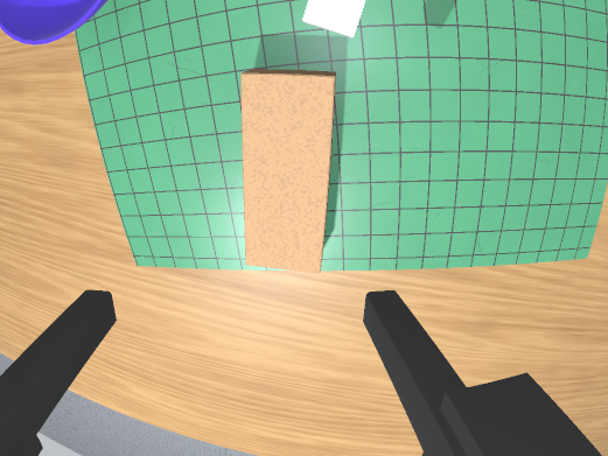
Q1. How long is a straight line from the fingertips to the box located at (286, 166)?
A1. 119 millimetres

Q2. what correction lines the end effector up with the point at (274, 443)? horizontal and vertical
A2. right: 25 millimetres; down: 361 millimetres

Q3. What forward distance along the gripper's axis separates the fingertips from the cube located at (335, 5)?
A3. 87 millimetres

